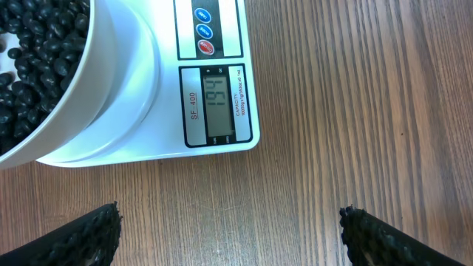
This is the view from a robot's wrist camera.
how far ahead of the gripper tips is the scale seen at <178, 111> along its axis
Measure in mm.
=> 113 millimeters
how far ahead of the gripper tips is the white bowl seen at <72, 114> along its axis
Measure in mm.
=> 46 millimeters
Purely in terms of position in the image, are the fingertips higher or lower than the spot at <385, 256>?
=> Higher
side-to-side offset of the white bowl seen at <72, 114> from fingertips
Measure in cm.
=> 8.6 centimeters to the left
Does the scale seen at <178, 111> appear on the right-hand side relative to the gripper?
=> No
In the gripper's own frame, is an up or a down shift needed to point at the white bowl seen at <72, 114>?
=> Up
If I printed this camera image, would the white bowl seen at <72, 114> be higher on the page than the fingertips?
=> Yes
